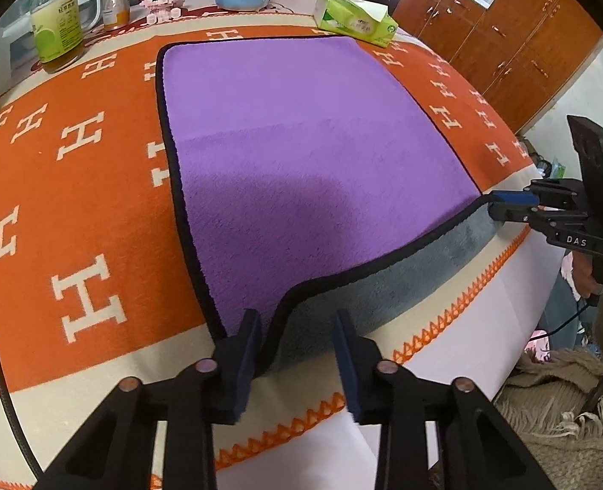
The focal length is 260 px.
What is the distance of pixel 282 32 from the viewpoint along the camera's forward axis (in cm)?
30.0

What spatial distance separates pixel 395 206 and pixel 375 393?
155 millimetres

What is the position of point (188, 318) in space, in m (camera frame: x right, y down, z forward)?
(-0.061, 0.040, 0.129)

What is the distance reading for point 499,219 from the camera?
204mm

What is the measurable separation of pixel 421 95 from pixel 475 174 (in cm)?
14.6

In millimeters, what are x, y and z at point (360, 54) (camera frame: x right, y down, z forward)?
(85, -269, 293)

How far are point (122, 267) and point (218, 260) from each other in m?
0.061

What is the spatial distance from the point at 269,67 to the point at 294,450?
327 millimetres

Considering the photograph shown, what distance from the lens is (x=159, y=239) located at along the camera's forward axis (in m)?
0.142

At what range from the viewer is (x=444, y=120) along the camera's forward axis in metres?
0.299

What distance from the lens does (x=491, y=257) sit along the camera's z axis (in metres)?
0.214

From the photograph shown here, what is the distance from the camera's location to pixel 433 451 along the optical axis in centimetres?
12.7

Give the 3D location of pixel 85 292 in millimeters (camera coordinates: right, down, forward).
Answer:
(-129, 28, 116)

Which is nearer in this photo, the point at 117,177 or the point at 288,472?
the point at 288,472

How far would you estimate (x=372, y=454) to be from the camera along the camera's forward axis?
121 mm

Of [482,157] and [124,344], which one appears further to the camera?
[482,157]

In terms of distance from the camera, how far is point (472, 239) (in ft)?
0.613

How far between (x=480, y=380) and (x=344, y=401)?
0.131m

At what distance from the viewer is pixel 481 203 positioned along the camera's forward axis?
0.206 meters

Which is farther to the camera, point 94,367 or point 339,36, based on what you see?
point 339,36

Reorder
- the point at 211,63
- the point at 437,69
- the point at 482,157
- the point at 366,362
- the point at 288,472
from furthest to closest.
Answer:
the point at 437,69 → the point at 482,157 → the point at 211,63 → the point at 288,472 → the point at 366,362

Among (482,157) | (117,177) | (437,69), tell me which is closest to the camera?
(117,177)

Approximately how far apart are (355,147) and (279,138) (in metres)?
0.065
